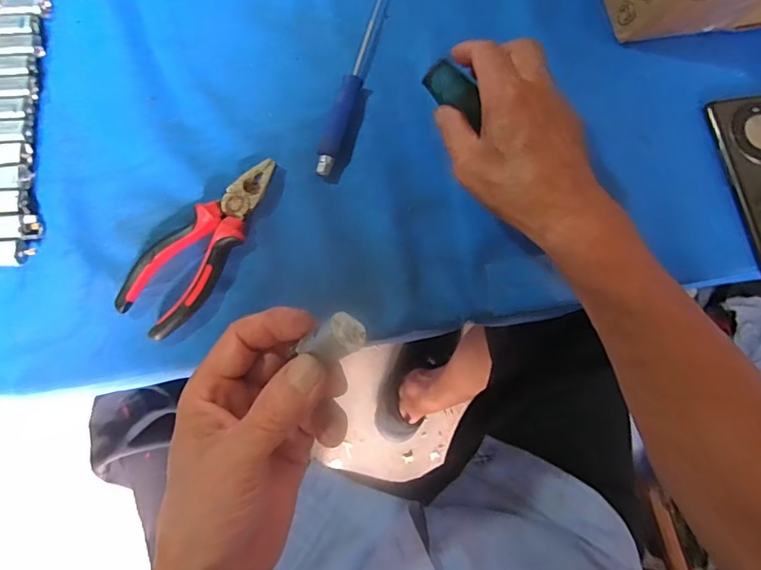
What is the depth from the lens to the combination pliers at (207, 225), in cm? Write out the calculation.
Edges: (273, 175), (149, 330)
Real span parallel to the image plane ≈ 15.3 cm
Span in pixels = √((273 - 149)² + (330 - 175)²) = 198 px
Focal length ≈ 490 px
Distance = focal length · real span / span in pixels = 490 · 15.3 / 198 = 37.9 cm
